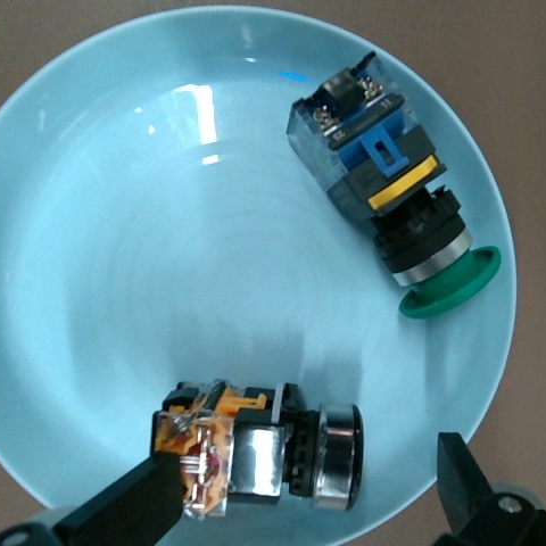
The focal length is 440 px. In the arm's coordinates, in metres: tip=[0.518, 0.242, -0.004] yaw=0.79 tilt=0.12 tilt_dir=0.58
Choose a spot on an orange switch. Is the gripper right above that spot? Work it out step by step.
Orange switch: at (254, 448)
Spot straight below the gripper: (310, 444)
Gap right in the picture ~ -0.018 m
Gap up in the picture ~ 0.016 m
Picture right, in the arm's axes = (cos(yaw), sin(yaw)) = (cos(0.79), sin(0.79)) = (0.704, 0.710)
Picture up, in the arm's axes = (-sin(yaw), cos(yaw)) = (-0.710, 0.704)
Move = gap right * picture right + gap up * picture up = -0.018 * (0.704, 0.710) + 0.016 * (-0.710, 0.704) = (-0.024, -0.002) m
Goal = tip + move = (0.518, 0.242) + (-0.024, -0.002) = (0.494, 0.240) m
Length of the move = sqrt((-0.024)**2 + (-0.002)**2) = 0.024 m
Lined up (within 0.02 m)? 0.024 >= 0.02, so no
